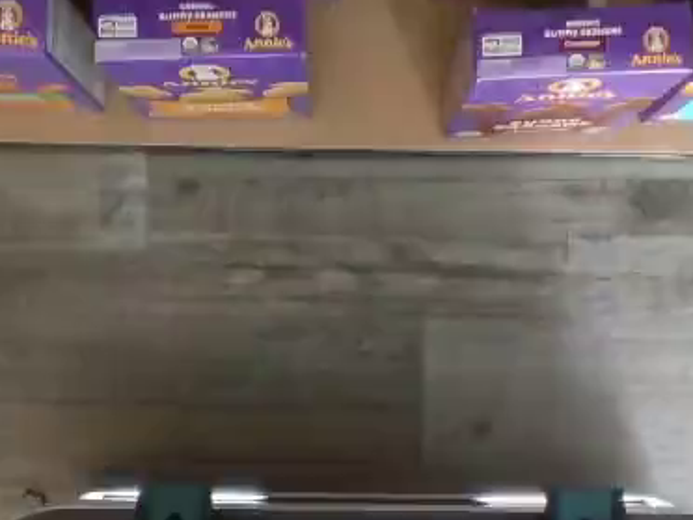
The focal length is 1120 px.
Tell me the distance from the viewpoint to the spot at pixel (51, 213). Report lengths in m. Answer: I'd estimate 0.999 m.
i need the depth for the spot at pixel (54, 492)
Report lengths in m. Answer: Around 0.983 m.
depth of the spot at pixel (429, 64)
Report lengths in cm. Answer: I'd estimate 92.3 cm.
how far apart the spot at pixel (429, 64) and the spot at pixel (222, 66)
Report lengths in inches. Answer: Roughly 9.1 in in a straight line.
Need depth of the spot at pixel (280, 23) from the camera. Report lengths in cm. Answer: The spot at pixel (280, 23) sits about 72.6 cm away.
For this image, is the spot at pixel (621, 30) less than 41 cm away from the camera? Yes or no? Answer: no
